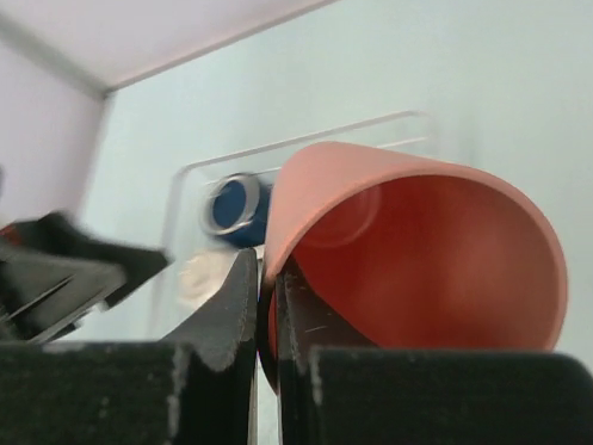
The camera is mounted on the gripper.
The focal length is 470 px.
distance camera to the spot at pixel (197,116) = 76.3 cm
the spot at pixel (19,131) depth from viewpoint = 84.2 cm
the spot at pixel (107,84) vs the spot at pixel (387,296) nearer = the spot at pixel (387,296)
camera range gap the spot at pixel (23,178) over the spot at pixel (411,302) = 64.9 cm
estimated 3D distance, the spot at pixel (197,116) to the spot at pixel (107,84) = 34.4 cm
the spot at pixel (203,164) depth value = 70.4 cm
